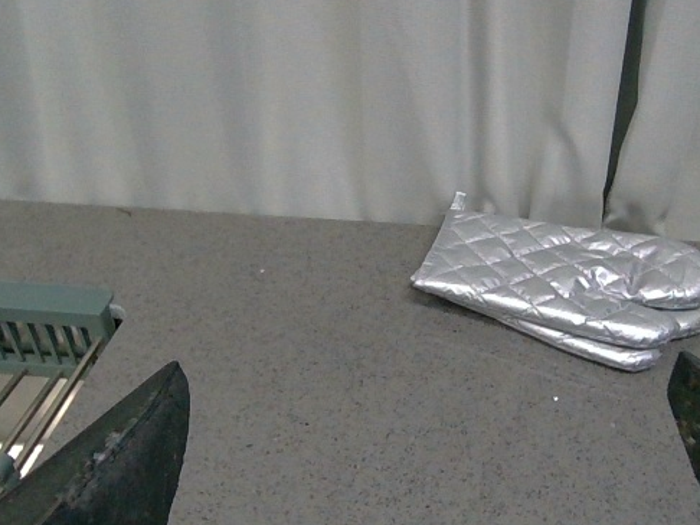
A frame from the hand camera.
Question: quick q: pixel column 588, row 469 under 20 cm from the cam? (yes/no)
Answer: no

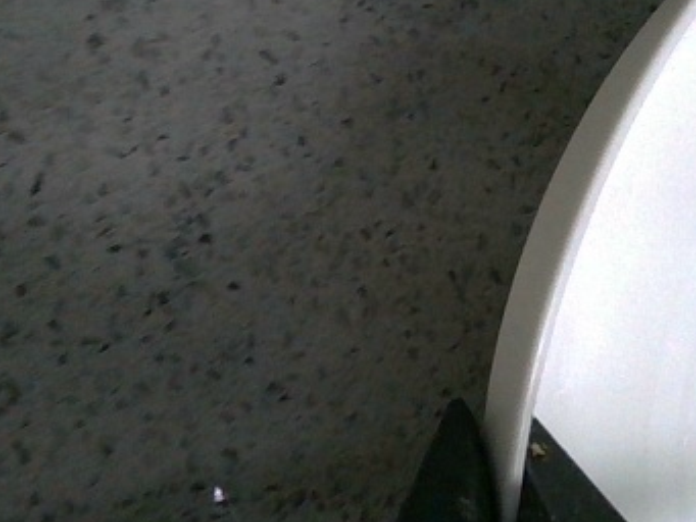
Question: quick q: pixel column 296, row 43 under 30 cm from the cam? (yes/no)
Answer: yes

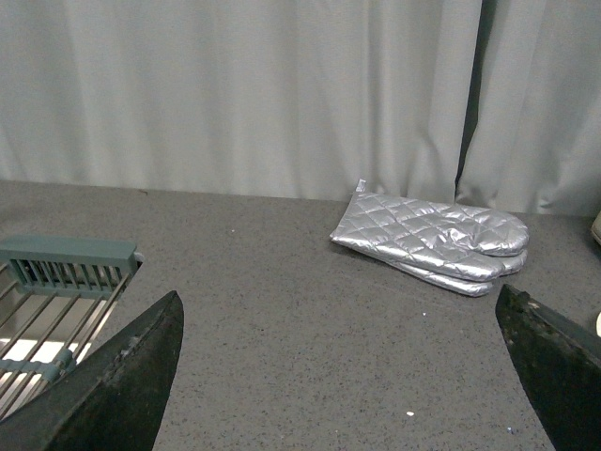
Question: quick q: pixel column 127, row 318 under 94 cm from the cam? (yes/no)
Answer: yes

